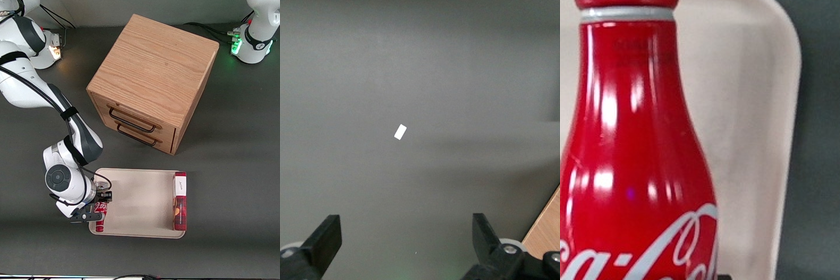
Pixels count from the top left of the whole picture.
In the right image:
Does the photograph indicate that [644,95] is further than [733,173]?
No

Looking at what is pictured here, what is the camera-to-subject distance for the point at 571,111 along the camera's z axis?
0.663 feet

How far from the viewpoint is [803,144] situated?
20.1cm

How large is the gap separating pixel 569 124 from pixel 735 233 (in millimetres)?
93

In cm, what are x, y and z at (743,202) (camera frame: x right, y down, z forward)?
(1.9, 2.8, 20.1)

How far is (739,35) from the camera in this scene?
19.7 centimetres

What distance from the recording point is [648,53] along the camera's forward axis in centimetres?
11.2

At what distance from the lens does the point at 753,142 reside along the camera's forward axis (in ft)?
0.654

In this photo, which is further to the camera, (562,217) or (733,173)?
(733,173)

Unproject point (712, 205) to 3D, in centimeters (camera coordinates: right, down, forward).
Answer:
(0.3, 1.9, 12.4)

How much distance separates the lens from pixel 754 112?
0.199 metres

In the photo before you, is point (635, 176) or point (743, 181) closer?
point (635, 176)

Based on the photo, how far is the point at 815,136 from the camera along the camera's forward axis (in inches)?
7.92

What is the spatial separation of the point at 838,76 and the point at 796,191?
2.14 inches

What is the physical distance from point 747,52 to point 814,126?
4.5 centimetres

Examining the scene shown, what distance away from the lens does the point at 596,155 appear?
112 mm

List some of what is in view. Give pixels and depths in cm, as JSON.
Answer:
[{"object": "bottle", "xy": [631, 203], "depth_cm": 10.9}]
